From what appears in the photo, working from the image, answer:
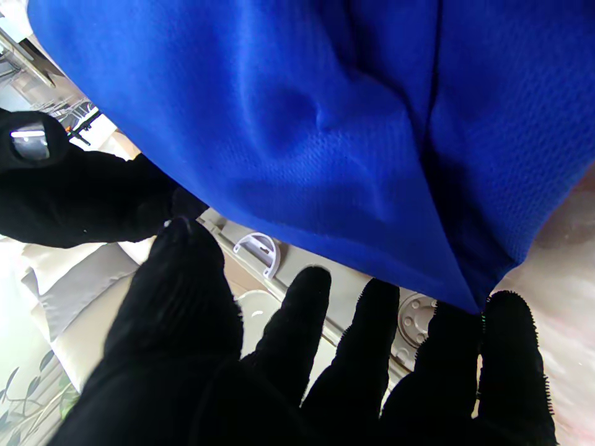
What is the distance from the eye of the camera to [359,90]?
0.068 m

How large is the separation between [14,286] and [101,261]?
0.219 meters

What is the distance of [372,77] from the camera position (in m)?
0.069

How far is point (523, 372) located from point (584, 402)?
18.6 centimetres

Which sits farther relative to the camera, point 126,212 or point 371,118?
point 126,212

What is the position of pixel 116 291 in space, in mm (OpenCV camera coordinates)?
(-352, 134, 671)

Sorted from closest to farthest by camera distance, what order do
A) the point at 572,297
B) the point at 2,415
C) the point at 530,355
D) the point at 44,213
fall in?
the point at 530,355 < the point at 572,297 < the point at 44,213 < the point at 2,415

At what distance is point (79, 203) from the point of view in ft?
0.653

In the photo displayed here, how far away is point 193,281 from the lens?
0.228 feet

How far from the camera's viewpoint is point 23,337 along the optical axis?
2.209 ft

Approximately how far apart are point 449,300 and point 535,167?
2.11 inches

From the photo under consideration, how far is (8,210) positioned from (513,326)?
9.11 inches

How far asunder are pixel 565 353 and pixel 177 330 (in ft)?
0.671

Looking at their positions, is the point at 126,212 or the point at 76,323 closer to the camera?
the point at 126,212

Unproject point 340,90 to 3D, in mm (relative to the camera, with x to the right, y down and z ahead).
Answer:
(9, -26, 68)

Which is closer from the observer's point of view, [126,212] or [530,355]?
[530,355]

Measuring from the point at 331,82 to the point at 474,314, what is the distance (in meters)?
0.086

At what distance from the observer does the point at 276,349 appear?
0.354 feet

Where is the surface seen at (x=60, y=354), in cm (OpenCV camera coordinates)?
(-42.9, 23.9, 62.2)

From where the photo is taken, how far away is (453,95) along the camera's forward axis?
0.219 ft

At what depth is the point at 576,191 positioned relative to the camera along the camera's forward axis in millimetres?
93

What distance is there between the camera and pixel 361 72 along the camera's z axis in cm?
6.8

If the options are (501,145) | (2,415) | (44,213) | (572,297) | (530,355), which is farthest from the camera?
(2,415)
